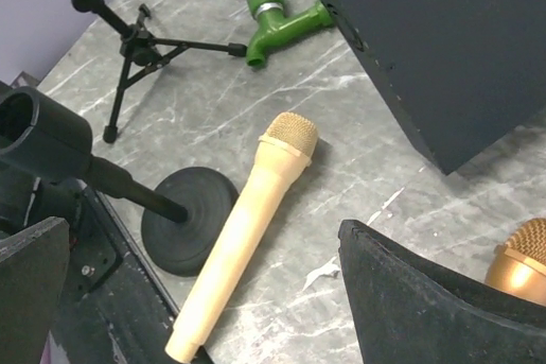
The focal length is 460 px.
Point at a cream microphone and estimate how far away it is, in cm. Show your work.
Location: (244, 225)
Opposite edges: (179, 362), (302, 116)
Size in pixels = sqrt((302 - 179)**2 + (362 - 116)**2) = 275 px
Physical size ~ 23.2 cm
Distance = focal length * physical size / size in pixels = 460 * 23.2 / 275 = 38.8 cm
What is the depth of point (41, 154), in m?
0.247
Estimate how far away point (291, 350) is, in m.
0.368
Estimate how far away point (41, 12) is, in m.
0.673
